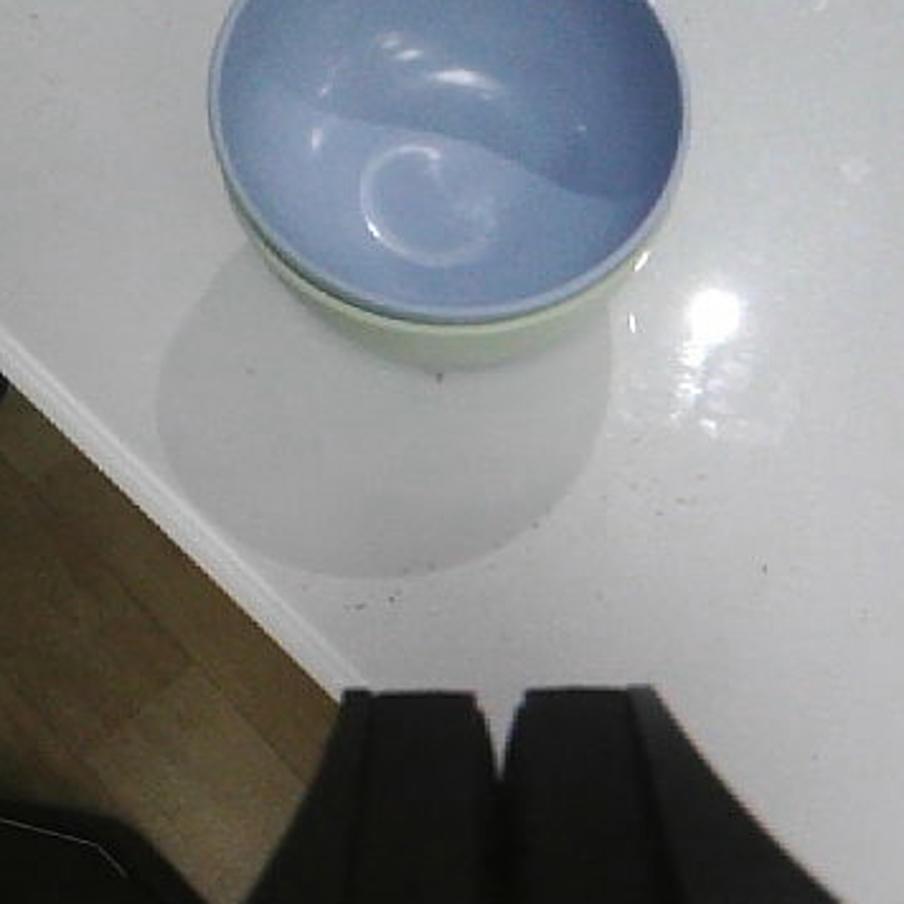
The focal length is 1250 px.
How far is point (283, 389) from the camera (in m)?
0.394
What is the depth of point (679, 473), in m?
0.384
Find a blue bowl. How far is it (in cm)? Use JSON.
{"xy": [448, 87], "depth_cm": 41.2}
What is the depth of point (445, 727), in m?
0.107
